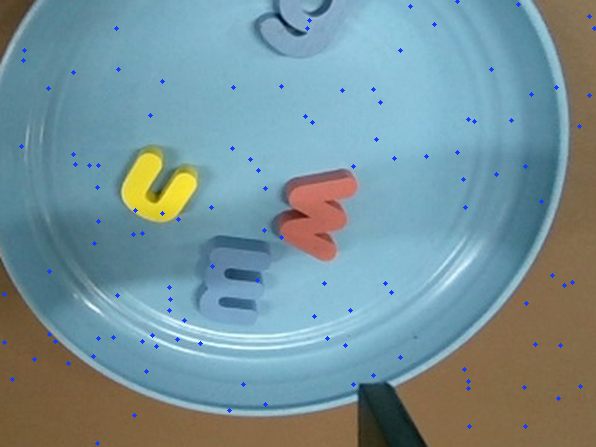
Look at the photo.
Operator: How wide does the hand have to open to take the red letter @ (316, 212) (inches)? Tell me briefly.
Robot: Around 0.9 in, I'd say.
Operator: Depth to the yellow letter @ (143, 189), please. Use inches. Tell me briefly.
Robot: About 9.4 in.
